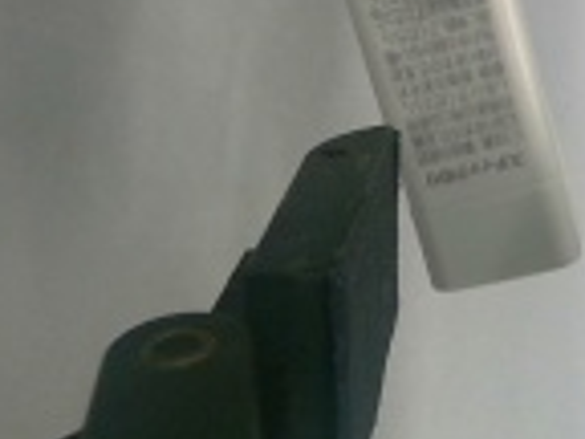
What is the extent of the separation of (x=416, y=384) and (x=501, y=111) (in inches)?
3.40

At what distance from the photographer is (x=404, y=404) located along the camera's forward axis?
0.171 m

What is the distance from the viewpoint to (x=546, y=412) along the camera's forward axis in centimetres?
20.0

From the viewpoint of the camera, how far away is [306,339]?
0.073 meters

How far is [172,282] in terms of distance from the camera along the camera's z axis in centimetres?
14.1

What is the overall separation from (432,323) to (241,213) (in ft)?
0.165

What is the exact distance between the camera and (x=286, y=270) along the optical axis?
0.240 ft

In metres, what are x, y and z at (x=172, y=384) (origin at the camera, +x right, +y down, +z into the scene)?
(-0.008, 0.012, 0.067)

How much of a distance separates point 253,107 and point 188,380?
0.302 ft

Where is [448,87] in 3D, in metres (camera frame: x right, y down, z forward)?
(0.018, -0.015, 0.099)

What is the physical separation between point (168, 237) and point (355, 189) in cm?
6.3

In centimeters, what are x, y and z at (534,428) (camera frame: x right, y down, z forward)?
(5.5, 4.8, 19.7)

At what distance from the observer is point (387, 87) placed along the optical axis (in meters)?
0.097

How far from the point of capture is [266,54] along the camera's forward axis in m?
0.156

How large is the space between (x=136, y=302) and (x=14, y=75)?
0.036 meters

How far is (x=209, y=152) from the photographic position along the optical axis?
0.483 ft

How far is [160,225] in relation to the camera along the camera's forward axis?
14.1 cm
